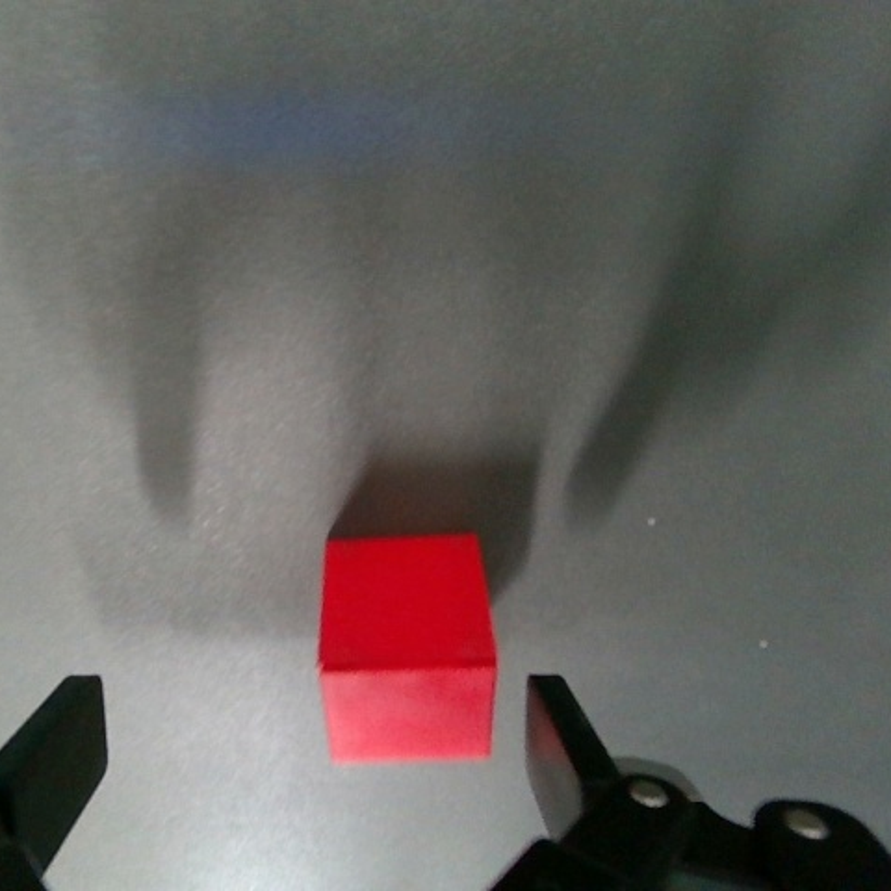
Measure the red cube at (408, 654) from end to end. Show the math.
True span ≈ 4.8 cm
Endpoints: (408, 537), (408, 760)
Span in pixels = 760 - 537 = 223 px
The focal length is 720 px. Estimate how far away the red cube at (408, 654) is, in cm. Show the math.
Distance = focal length · true span / span in pixels = 720 · 4.8 / 223 = 15.5 cm
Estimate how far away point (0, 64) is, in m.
0.113
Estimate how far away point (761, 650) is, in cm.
19.0
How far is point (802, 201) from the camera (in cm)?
12.1
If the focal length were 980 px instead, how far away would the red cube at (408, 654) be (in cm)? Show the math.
Distance = focal length · true span / span in pixels = 980 · 4.8 / 223 = 21.1 cm
